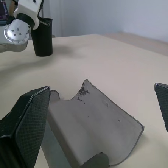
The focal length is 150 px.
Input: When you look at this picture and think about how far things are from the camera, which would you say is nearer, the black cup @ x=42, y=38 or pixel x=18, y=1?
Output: pixel x=18, y=1
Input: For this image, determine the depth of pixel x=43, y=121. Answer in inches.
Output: 3.4 in
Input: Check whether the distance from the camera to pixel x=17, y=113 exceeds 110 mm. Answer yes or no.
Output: no
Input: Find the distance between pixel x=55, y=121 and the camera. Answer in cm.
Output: 22.3 cm
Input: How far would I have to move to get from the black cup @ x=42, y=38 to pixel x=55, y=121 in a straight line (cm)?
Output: 34.5 cm
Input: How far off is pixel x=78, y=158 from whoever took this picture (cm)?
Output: 16.7 cm
